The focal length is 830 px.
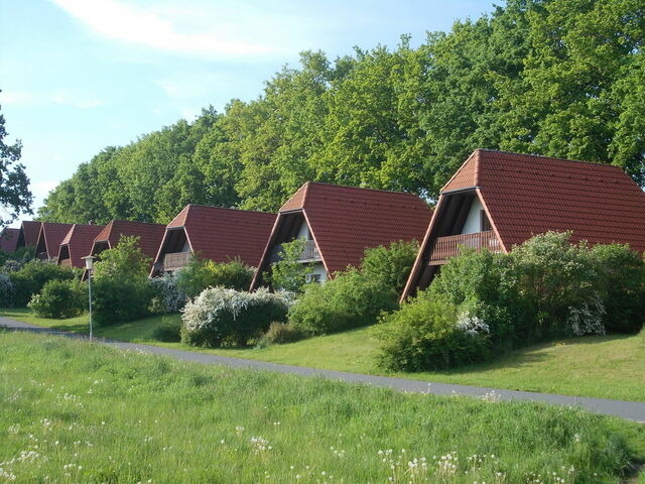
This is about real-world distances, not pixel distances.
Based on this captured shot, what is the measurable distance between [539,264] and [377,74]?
29.1 metres

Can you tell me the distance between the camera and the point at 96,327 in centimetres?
4312

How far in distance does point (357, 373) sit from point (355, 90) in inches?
1278

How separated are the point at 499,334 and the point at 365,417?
1200 centimetres

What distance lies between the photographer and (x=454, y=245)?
103 ft

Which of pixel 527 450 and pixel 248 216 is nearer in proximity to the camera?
pixel 527 450

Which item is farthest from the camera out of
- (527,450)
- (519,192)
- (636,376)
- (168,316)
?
(168,316)

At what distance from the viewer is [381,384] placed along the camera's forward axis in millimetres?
17297

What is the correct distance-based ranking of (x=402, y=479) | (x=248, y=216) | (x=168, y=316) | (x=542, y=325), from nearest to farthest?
(x=402, y=479) → (x=542, y=325) → (x=168, y=316) → (x=248, y=216)

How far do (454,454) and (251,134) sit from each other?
57.7 meters

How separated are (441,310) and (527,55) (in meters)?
22.2

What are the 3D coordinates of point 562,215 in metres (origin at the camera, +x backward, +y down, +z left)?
(-30.66, -0.99, -8.87)

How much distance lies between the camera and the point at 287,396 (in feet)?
46.4

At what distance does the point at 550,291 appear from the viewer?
25.0m

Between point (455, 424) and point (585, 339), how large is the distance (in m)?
13.2

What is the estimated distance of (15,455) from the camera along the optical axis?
9.74 m

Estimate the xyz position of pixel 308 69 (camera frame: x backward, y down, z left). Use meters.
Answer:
(-64.50, -13.41, 1.06)

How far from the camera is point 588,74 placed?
37.5 metres

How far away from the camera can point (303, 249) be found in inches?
1560

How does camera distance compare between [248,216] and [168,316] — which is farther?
[248,216]

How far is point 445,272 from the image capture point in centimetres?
2600

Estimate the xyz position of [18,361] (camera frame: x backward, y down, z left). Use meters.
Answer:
(-21.50, 3.09, 7.86)

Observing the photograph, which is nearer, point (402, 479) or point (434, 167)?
point (402, 479)
